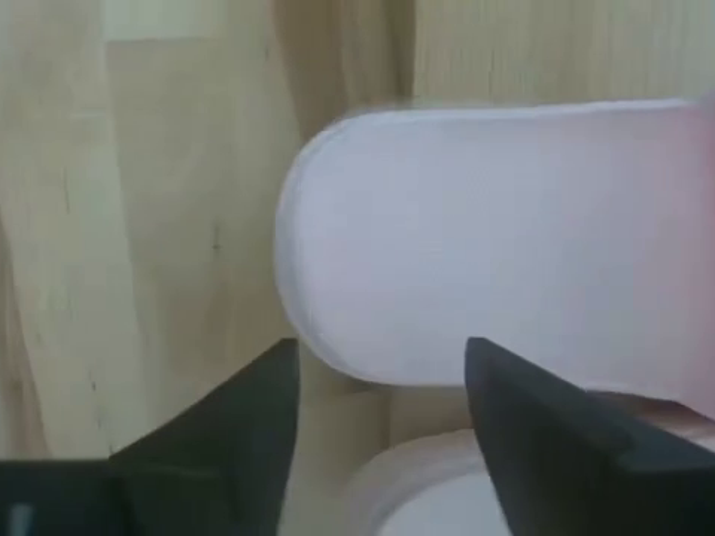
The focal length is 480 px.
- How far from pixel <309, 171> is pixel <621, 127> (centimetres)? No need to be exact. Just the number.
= 9
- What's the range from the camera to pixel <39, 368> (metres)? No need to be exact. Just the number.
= 0.18
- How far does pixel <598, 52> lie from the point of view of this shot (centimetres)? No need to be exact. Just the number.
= 17
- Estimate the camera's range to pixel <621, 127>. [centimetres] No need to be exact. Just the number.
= 14
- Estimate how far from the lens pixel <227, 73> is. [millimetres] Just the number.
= 193
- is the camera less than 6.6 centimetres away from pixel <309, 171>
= No.
